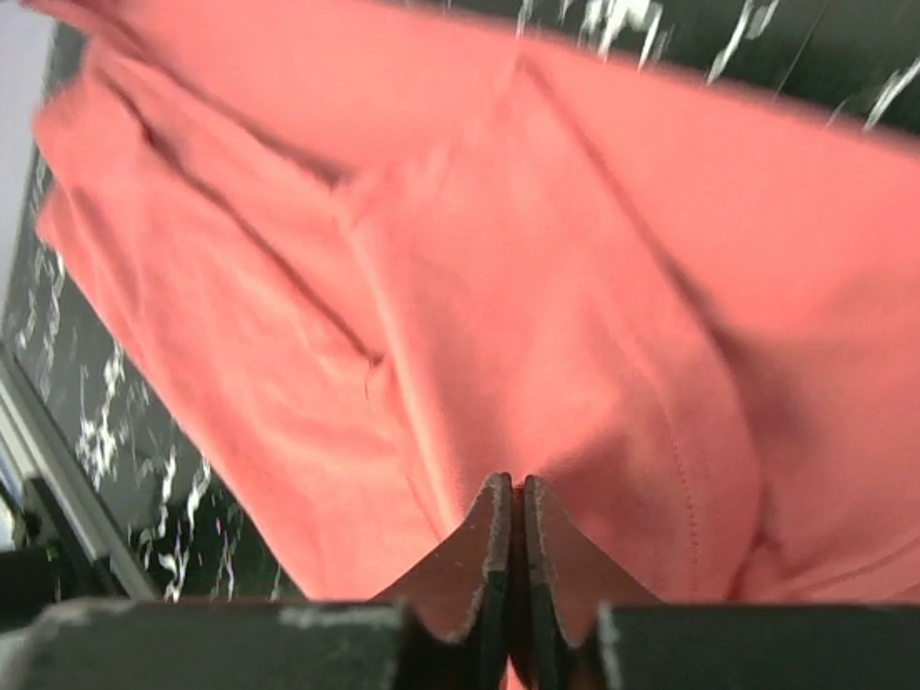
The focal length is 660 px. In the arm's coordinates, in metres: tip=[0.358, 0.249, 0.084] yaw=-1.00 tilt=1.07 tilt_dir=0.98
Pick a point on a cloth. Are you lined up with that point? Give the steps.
Cloth: pixel (409, 254)
Going straight down, the gripper lands at: (611, 483)
Error right in the picture ≈ -0.082 m
Error up in the picture ≈ 0.082 m
Picture right, in the arm's axes = (cos(yaw), sin(yaw)) = (cos(-1.00), sin(-1.00)) = (0.540, -0.841)
Picture up, in the arm's axes = (-sin(yaw), cos(yaw)) = (0.841, 0.540)
Move = error right × picture right + error up × picture up = -0.082 × (0.540, -0.841) + 0.082 × (0.841, 0.540) = (0.025, 0.113) m
Target = tip + move = (0.358, 0.249) + (0.025, 0.113) = (0.383, 0.362) m
Length of the move = √(0.025² + 0.113²) = 0.116 m
Lined up (within 0.02 m)? 0.116 ≥ 0.02, so no
